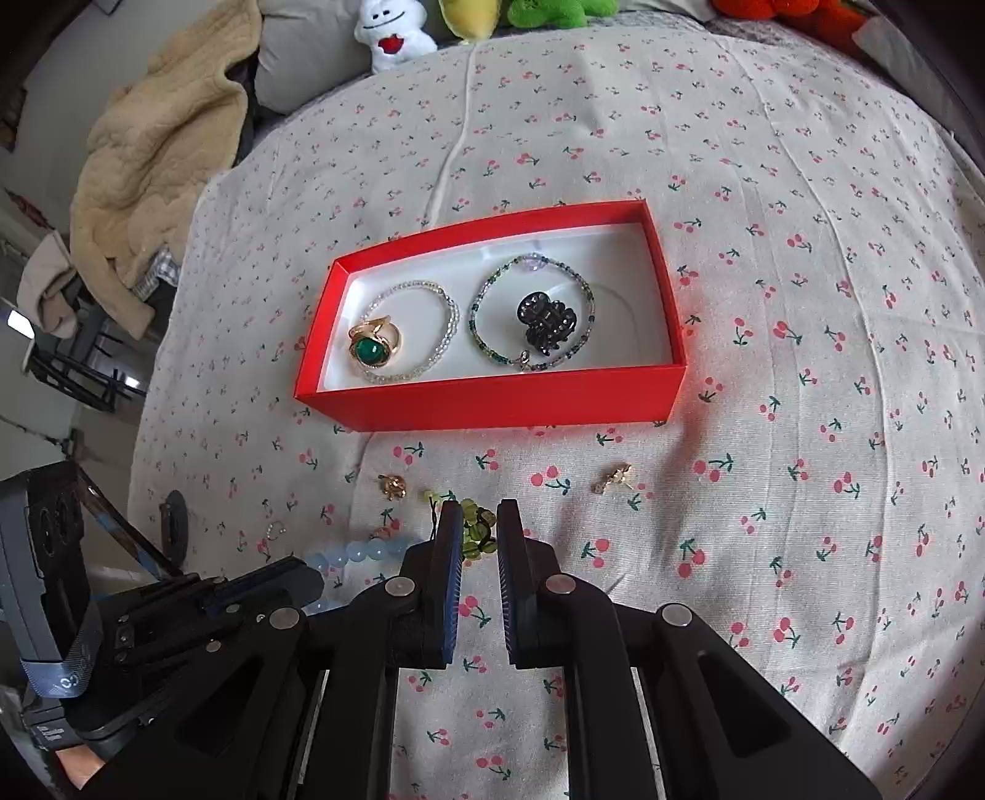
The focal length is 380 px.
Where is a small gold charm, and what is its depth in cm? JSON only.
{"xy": [623, 473], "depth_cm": 16.6}
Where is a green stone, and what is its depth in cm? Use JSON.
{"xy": [370, 354], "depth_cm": 18.1}
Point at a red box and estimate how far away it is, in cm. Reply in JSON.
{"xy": [596, 396], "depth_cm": 14.7}
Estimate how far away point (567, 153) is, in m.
0.226
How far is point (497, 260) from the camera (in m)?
0.188
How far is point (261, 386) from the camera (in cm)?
26.7
